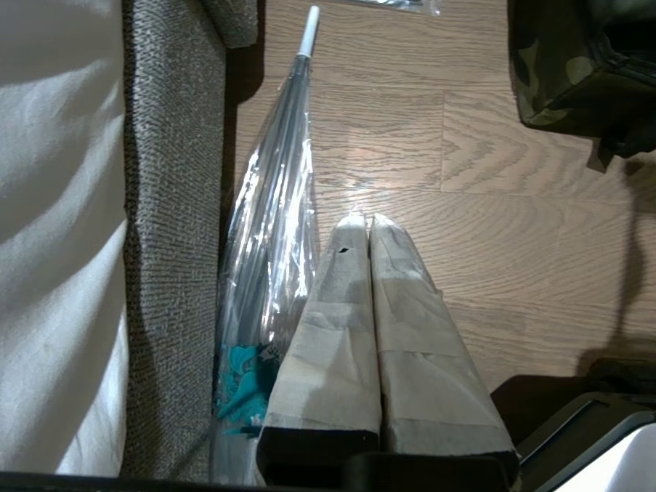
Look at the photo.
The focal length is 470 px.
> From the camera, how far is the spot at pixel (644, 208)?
0.600 meters.
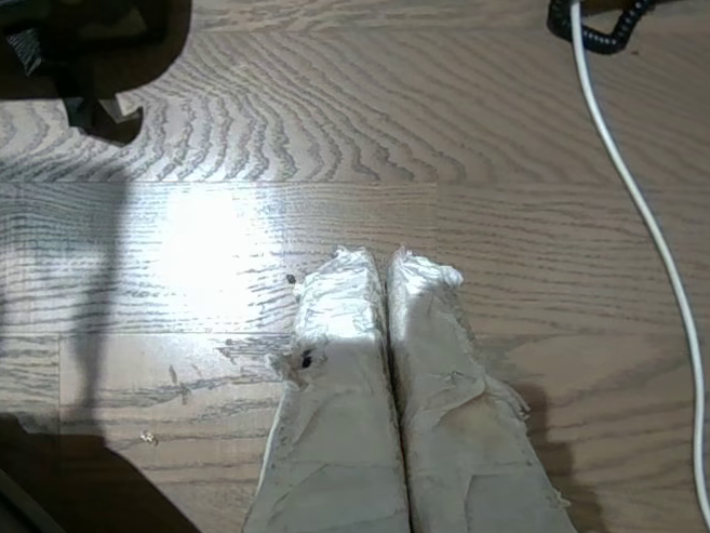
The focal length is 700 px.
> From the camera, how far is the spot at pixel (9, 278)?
0.591 meters.
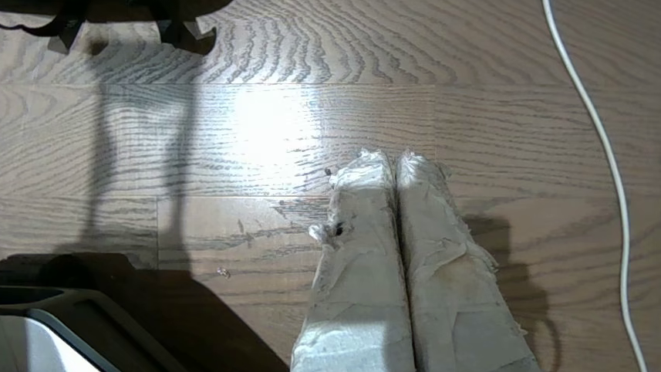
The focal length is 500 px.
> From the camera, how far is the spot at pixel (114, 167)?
0.597 meters.
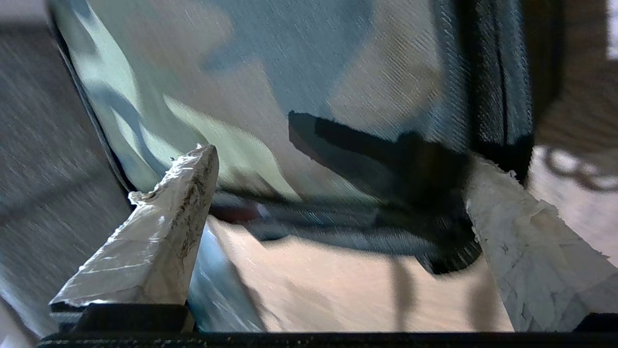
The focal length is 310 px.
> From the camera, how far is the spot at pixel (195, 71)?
0.175 meters.
